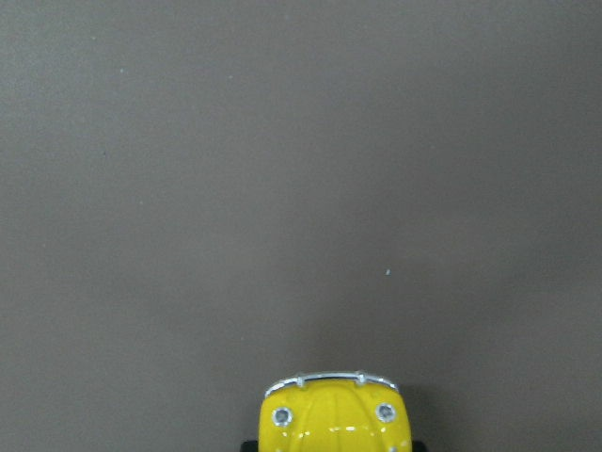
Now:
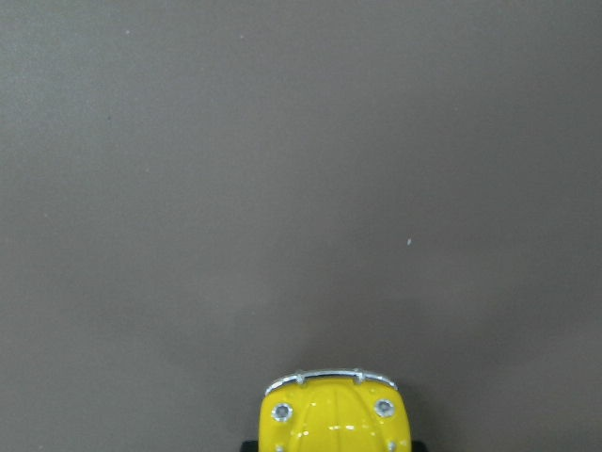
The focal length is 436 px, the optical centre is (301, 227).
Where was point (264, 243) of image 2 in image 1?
[275, 282]
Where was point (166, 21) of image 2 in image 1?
[180, 68]
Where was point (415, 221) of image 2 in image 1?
[419, 262]
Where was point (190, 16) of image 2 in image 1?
[204, 64]
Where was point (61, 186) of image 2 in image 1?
[80, 227]
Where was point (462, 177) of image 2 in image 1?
[465, 219]
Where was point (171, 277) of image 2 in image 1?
[186, 314]
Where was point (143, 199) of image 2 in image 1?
[159, 239]
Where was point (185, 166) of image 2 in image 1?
[200, 208]
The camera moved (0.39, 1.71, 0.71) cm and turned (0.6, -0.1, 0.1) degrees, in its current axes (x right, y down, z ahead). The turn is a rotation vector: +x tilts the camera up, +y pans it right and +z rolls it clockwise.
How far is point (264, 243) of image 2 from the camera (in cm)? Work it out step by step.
In image 1: (275, 282)
Lens distortion: small
Without the rotation = (275, 282) rotated by (-0.6, 0.1, -0.1) degrees = (276, 287)
Shift in y = 287 - 243 = 44 px
Pixels from centre = 287 - 227 = 60 px
Depth = (focal length * move down - pixels from centre * move ahead) / shift = (436 * 1.71 - 60 * 0.71) / 44 = (745.56 - 42.6) / 44 = 702.96 / 44 = 16.0 cm
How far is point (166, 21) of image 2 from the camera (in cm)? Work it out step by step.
In image 1: (180, 68)
Lens distortion: small
Without the rotation = (180, 68) rotated by (-0.6, 0.1, -0.1) degrees = (181, 73)
Shift in y = 73 - 21 = 52 px
Pixels from centre = 73 - 227 = -154 px
Depth = (focal length * move down - pixels from centre * move ahead) / shift = (436 * 1.71 - (-154) * 0.71) / 52 = (745.56 - (-109.34)) / 52 = 854.9 / 52 = 16.4 cm
